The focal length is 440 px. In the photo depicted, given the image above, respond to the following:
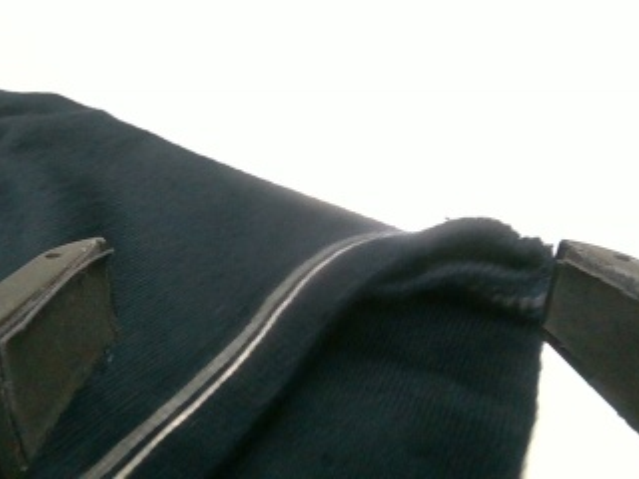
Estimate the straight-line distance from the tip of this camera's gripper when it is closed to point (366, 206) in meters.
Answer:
0.067

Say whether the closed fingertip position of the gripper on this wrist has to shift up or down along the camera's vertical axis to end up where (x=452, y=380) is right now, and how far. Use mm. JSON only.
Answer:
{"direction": "down", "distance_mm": 27}

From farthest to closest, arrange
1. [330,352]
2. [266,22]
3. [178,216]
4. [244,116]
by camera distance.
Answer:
1. [266,22]
2. [244,116]
3. [178,216]
4. [330,352]

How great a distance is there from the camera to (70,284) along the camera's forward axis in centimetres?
7.4

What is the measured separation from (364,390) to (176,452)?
0.043 m

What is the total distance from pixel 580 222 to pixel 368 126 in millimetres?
98

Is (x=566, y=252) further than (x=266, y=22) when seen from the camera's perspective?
No

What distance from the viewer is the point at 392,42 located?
268mm

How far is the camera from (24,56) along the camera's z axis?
0.273 meters

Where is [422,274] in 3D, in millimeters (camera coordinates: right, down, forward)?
(29, 10, 124)

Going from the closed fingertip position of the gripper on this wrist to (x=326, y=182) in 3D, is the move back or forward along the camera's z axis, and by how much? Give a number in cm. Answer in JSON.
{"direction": "forward", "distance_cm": 7.2}

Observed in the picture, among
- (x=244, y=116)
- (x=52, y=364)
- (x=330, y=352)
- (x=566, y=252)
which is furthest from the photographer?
(x=244, y=116)

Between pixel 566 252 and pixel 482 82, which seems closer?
pixel 566 252

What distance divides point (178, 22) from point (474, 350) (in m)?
0.295

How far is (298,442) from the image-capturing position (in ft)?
0.314

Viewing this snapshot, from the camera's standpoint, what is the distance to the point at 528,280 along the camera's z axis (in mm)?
124

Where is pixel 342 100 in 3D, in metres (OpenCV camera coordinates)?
(0.012, -0.072, 0.227)

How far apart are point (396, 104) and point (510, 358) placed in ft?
0.489

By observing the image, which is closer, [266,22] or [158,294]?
[158,294]

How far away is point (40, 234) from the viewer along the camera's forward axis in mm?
140

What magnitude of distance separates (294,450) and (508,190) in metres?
0.137

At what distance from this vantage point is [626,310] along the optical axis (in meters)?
0.078

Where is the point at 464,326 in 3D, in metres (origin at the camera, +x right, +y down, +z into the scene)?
(0.038, 0.023, 0.118)

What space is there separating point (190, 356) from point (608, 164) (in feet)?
0.613

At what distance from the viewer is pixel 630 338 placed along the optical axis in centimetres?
7.7

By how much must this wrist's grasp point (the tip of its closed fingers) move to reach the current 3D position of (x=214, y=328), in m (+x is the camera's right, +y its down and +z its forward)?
(-0.030, 0.018, 0.006)

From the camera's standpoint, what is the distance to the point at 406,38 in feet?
0.893
